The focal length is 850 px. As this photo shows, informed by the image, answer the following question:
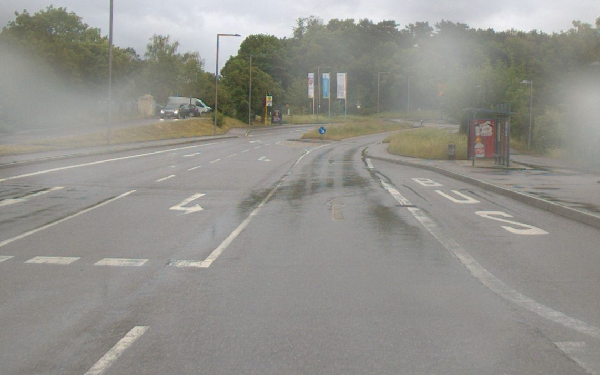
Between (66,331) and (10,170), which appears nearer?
(66,331)

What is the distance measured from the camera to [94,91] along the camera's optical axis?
70.4m

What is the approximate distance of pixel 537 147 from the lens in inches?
2019

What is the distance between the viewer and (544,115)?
5090cm

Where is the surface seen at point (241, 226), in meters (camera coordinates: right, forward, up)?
(-0.85, 12.65, -0.54)

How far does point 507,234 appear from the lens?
11814 millimetres

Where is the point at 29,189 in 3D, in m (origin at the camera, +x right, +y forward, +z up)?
(-5.36, 17.34, -0.03)

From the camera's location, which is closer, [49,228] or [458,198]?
[49,228]

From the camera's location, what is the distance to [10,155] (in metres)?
26.2

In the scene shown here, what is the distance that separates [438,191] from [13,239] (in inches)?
434

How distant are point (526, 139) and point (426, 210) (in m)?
44.7

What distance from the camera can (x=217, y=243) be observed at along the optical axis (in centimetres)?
1057

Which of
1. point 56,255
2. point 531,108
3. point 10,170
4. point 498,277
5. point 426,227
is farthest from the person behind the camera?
point 531,108

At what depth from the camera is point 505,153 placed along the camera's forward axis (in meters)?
36.4

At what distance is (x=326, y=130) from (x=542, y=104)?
80.0 feet

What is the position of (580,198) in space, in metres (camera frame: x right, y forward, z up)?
(5.29, 15.72, -0.21)

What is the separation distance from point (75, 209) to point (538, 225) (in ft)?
24.1

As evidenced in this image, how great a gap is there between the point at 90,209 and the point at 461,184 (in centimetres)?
1061

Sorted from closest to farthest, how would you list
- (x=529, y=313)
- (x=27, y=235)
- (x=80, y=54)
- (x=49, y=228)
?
(x=529, y=313)
(x=27, y=235)
(x=49, y=228)
(x=80, y=54)

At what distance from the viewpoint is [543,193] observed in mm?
17740

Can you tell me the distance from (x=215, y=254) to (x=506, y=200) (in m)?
8.83

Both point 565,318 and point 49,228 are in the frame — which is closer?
point 565,318

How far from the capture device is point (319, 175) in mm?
70505
